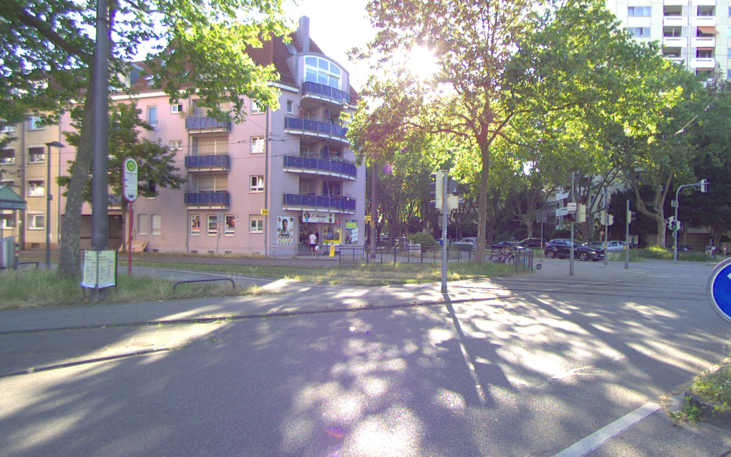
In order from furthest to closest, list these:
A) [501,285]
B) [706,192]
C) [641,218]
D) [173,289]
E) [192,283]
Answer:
[641,218] → [706,192] → [501,285] → [192,283] → [173,289]

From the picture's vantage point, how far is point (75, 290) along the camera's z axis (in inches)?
426

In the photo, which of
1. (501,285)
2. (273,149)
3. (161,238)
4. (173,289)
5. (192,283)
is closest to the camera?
(173,289)

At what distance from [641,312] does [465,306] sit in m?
3.74

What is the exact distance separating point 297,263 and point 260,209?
9875 millimetres

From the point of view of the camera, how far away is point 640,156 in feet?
122

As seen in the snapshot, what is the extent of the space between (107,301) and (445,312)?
7.76 metres

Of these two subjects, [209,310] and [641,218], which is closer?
[209,310]

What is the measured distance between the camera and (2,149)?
39.0m

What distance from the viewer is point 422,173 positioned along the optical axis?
43487 millimetres

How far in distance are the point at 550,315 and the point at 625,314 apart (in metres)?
1.66

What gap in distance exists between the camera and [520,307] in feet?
31.1

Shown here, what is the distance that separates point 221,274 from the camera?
14594mm

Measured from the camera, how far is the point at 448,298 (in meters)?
10.7

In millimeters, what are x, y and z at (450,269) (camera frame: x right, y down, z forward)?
(3832, 1768, 18861)

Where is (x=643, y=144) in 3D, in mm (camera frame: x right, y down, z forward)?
(29106, -8463, 43435)

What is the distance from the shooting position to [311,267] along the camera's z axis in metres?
19.3

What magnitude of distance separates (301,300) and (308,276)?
498 centimetres

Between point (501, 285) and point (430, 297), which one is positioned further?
point (501, 285)

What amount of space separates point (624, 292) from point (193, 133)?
101 feet

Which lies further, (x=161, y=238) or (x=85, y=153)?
(x=161, y=238)

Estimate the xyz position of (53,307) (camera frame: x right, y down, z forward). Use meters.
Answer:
(-6.66, 1.61, 9.26)

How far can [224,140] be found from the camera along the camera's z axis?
32822 mm
